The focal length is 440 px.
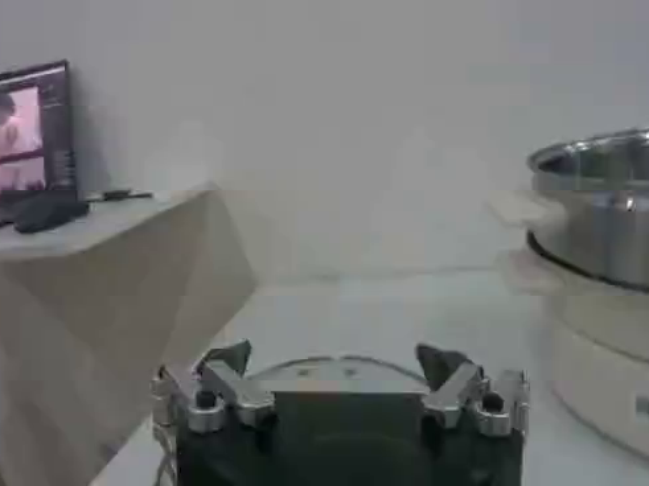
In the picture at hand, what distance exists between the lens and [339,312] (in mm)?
676

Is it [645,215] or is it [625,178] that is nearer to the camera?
[645,215]

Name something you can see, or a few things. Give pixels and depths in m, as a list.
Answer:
- steamer [643, 213]: 0.277 m

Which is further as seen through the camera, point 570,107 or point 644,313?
point 570,107

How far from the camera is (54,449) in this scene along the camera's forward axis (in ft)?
3.814

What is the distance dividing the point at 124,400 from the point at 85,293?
11.18 inches

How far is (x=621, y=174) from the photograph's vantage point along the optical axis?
18.58 inches

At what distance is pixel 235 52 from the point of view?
28.62 inches

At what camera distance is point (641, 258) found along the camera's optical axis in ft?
0.937

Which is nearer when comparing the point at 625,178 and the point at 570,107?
the point at 625,178

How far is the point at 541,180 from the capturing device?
372mm

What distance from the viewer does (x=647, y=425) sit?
1.069 ft

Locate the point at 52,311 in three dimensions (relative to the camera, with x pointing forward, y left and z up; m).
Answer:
(0.992, 0.632, -0.158)

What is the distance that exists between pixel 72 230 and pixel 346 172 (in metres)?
0.426

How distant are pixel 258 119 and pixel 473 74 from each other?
35.5 centimetres

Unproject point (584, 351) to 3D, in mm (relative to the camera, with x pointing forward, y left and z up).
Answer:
(362, -215, -90)

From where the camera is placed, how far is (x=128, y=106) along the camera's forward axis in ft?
2.628

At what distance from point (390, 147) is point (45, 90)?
64.8 centimetres
